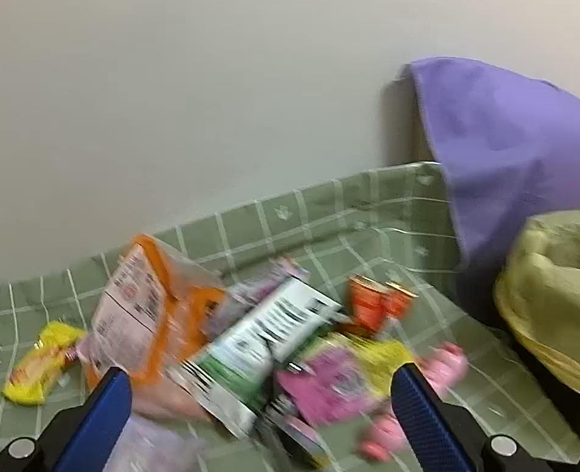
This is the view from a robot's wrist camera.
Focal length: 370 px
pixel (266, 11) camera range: 369 mm
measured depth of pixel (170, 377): 281 mm
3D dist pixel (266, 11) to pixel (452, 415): 420 mm
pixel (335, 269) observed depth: 419 mm
